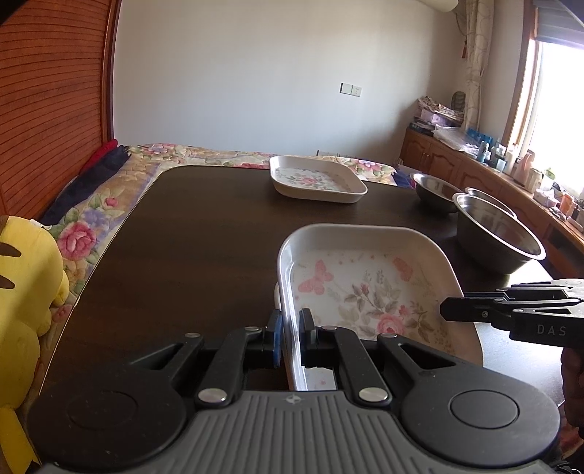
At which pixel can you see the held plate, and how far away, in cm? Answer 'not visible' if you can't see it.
(x=369, y=287), 19 cm
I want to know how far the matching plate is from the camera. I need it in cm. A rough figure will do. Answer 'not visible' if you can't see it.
46
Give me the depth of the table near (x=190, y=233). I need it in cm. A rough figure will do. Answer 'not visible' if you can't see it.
28
